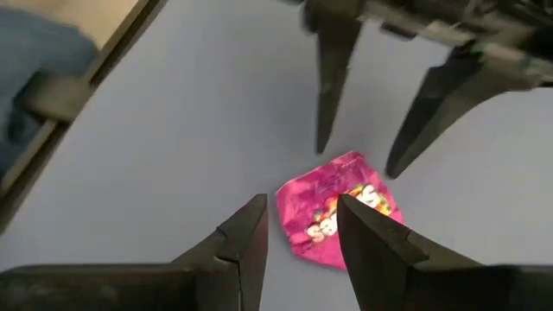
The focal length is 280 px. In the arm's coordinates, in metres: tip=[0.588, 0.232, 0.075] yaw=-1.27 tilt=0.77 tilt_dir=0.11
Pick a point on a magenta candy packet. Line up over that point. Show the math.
Magenta candy packet: at (308, 194)
Where the gripper would land: (274, 229)
Gap right in the picture ~ 0.020 m
Gap up in the picture ~ 0.021 m
Picture right, in the arm's axes = (cos(yaw), sin(yaw)) = (cos(-1.27), sin(-1.27)) = (0.296, -0.955)
Picture up, in the arm's axes = (-sin(yaw), cos(yaw)) = (0.955, 0.296)
Move = gap right * picture right + gap up * picture up = 0.020 * (0.296, -0.955) + 0.021 * (0.955, 0.296) = (0.026, -0.013) m
New position = tip + move = (0.588, 0.232) + (0.026, -0.013) = (0.614, 0.219) m
Distance to move = sqrt(0.026**2 + (-0.013)**2) = 0.029 m
Lined up before the move (within 0.02 m)? 0.029 >= 0.02, so no
